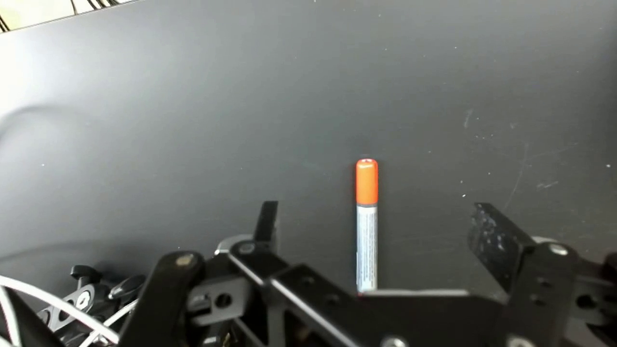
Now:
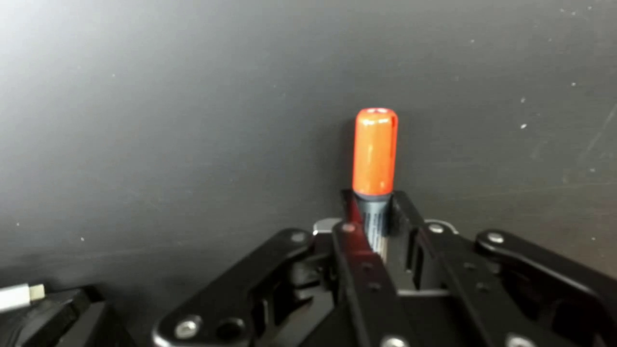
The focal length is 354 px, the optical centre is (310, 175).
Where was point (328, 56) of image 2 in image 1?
[352, 156]
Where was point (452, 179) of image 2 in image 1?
[425, 221]
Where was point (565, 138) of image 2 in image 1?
[489, 199]
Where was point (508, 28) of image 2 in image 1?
[448, 141]
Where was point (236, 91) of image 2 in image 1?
[304, 173]
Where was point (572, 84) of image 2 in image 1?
[489, 169]
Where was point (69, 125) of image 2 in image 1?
[215, 190]
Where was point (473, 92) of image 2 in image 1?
[432, 174]
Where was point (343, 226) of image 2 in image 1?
on the gripper
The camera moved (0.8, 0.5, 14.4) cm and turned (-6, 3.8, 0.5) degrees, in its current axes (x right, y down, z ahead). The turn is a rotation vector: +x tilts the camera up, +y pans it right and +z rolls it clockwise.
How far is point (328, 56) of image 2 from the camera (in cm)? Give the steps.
Same point in image 1: (352, 156)
Lens distortion: small
With the camera's turn undone = (352, 156) rotated by (6, -3.8, -0.5) degrees = (328, 118)
Parallax in y = 118 − 56 = 62 px
Pixels from centre = 118 − 175 = -57 px
Depth = (focal length × move down − pixels from centre × move ahead) ÷ parallax = (354 × 0.5 − (-57) × 14.4) ÷ 62 = (177 − (-820.8)) ÷ 62 = 997.8 ÷ 62 = 16.1 cm
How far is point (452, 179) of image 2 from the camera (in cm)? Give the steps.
Same point in image 1: (425, 221)
Lens distortion: small
With the camera's turn undone = (425, 221) rotated by (6, -3.8, -0.5) degrees = (399, 182)
Parallax in x = 399 − 452 = -53 px
Pixels from centre = 399 − 310 = 89 px
Depth = (focal length × move right − pixels from centre × move ahead) ÷ parallax = (354 × 0.8 − 89 × 14.4) ÷ (-53) = (283.2 − 1281.6) ÷ (-53) = -998.4 ÷ (-53) = 18.8 cm
